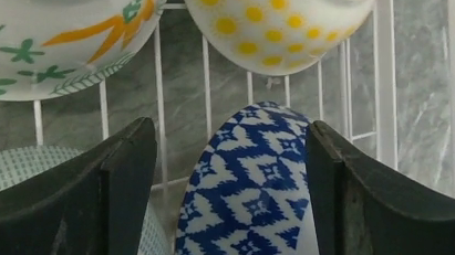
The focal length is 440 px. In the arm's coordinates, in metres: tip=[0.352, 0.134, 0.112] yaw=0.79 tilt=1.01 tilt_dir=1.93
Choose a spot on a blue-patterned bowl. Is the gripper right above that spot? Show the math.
Blue-patterned bowl: at (250, 222)
Going straight down, the gripper lands at: (132, 104)
Gap right in the image ~ 0.014 m
Gap up in the image ~ -0.040 m
Image right, in the arm's axes = (cos(yaw), sin(yaw)) = (cos(0.79), sin(0.79)) = (0.704, 0.710)
Image up, in the arm's axes = (-sin(yaw), cos(yaw)) = (-0.710, 0.704)
Move = gap right * image right + gap up * image up = 0.014 * (0.704, 0.710) + (-0.040) * (-0.710, 0.704) = (0.038, -0.018) m
New position = tip + move = (0.352, 0.134) + (0.038, -0.018) = (0.390, 0.116) m
Length of the move = sqrt(0.038**2 + (-0.018)**2) = 0.042 m
Lined up (within 0.02 m)? 0.042 >= 0.02, so no
